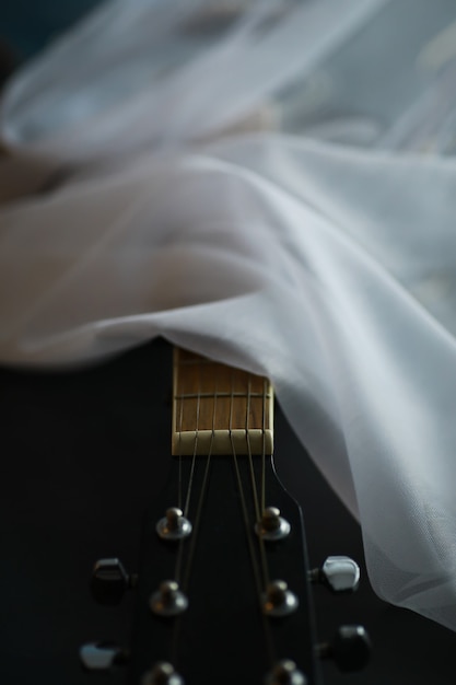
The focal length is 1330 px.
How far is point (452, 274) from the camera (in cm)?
69.2
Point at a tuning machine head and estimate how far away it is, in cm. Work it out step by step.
Position in the image: (337, 575)
Edges: (308, 573), (359, 576)
Size in the image = sqrt((359 - 308)^2 + (576 - 573)^2) = 51 px
Actual size ≈ 2.0 cm
Depth = focal length * actual size / size in the image = 1330 * 2.0 / 51 = 52.2 cm
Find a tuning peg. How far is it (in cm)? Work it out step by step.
Position in the image: (348, 648)
Edges: (318, 656), (370, 642)
Size in the image = sqrt((370 - 318)^2 + (656 - 642)^2) = 54 px
Actual size ≈ 2.0 cm
Depth = focal length * actual size / size in the image = 1330 * 2.0 / 54 = 49.3 cm
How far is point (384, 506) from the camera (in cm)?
58.8
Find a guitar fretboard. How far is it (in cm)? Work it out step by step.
Position in the image: (219, 408)
Edges: (174, 376), (271, 444)
Size in the image = sqrt((271 - 174)^2 + (444 - 376)^2) = 118 px
Actual size ≈ 5.6 cm
Depth = focal length * actual size / size in the image = 1330 * 5.6 / 118 = 63.1 cm
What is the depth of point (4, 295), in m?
0.766
